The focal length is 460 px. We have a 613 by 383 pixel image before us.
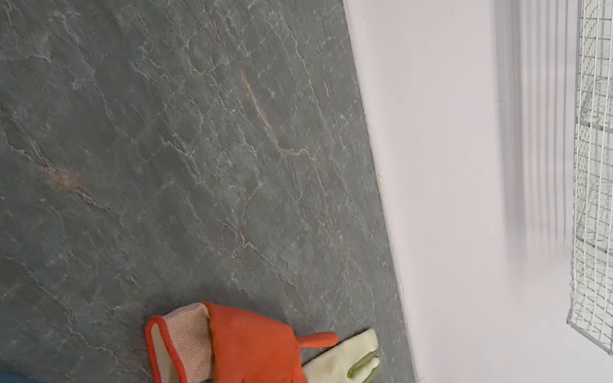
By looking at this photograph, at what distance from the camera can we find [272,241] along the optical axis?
1.466ft

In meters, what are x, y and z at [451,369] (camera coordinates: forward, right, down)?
(0.750, 0.254, 0.292)

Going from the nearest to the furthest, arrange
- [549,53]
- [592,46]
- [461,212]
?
[592,46], [549,53], [461,212]

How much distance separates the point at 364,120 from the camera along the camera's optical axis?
589 millimetres

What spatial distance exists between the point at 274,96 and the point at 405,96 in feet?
0.685

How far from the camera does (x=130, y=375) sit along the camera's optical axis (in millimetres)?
329

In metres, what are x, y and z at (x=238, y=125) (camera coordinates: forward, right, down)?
(0.415, -0.053, -0.049)

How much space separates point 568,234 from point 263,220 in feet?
1.302

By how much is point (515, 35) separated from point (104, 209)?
0.435 m

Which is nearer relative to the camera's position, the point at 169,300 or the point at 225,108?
the point at 169,300

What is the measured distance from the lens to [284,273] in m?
0.463

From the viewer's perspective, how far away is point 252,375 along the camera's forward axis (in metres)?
0.385

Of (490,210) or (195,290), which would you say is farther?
(490,210)

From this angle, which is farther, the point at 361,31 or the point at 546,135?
the point at 361,31

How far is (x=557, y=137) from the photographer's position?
1.690 feet

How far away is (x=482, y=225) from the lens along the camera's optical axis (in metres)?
0.609

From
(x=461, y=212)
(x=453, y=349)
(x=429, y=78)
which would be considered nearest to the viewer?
(x=429, y=78)

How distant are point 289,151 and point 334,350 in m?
0.219

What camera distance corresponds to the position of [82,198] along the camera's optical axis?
309 millimetres

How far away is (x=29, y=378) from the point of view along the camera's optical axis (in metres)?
0.272

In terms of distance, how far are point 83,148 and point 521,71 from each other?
1.438ft

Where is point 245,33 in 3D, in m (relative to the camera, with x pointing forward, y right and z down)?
(0.422, -0.046, -0.121)

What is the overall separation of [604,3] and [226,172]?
0.378 m
